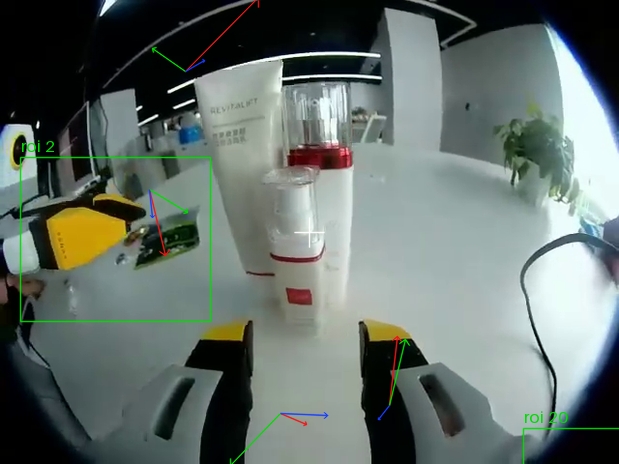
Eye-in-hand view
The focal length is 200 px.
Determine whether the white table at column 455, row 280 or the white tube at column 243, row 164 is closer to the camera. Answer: From the camera's viewpoint, the closer of the white table at column 455, row 280 and the white tube at column 243, row 164 is the white tube.
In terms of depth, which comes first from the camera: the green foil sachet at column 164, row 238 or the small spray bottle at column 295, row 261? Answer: From the camera's viewpoint, the closer of the green foil sachet at column 164, row 238 and the small spray bottle at column 295, row 261 is the small spray bottle.
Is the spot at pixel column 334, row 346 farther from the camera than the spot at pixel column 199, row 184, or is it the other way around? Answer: Between the spot at pixel column 334, row 346 and the spot at pixel column 199, row 184, the one lying at greater depth is the spot at pixel column 199, row 184.
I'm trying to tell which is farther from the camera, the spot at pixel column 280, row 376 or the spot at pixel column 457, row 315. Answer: Given the spot at pixel column 280, row 376 and the spot at pixel column 457, row 315, the farther one from the lens is the spot at pixel column 457, row 315.
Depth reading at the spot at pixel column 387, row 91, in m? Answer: Seen from the camera, the spot at pixel column 387, row 91 lies at a depth of 2.101 metres.
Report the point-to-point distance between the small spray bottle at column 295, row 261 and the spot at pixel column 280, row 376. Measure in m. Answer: In the real scene, the small spray bottle at column 295, row 261 and the spot at pixel column 280, row 376 are separated by 0.090 metres, point to point.
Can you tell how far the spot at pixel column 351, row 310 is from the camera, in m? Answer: As far as I can tell, the spot at pixel column 351, row 310 is 0.167 metres from the camera.
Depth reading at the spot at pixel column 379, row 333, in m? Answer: Looking through the camera, the spot at pixel column 379, row 333 is about 0.088 metres away.
